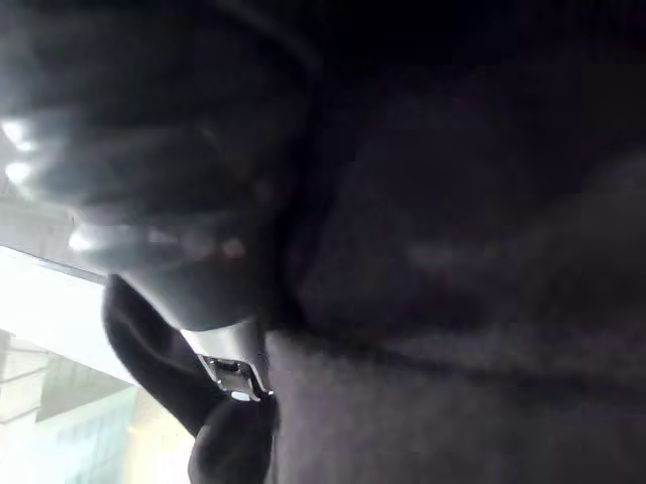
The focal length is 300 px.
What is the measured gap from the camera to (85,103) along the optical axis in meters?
0.101

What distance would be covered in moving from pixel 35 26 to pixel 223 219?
0.278 ft

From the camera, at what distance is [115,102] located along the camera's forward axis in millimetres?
102

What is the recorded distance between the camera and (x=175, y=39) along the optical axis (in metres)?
0.101

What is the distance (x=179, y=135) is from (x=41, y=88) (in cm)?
4.2

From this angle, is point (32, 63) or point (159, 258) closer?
point (32, 63)

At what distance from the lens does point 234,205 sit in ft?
0.449

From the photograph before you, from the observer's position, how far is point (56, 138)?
10.6 centimetres

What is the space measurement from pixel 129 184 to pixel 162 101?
3.2cm

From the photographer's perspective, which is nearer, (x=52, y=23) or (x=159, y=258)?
(x=52, y=23)

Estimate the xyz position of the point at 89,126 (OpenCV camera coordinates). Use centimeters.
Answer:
(-7.6, -4.3, 10.4)

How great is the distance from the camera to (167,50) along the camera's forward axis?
0.101 meters

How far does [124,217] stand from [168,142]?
0.037m

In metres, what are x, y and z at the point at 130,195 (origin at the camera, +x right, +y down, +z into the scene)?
(-0.069, -0.022, 0.116)

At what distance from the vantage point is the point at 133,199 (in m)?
0.117

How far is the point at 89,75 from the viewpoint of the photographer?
0.319ft

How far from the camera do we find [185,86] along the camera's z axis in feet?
0.353

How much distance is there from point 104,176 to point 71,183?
0.044 feet

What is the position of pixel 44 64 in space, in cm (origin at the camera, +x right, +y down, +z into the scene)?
(-8.4, -6.0, 9.4)

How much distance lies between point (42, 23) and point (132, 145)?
4.1cm
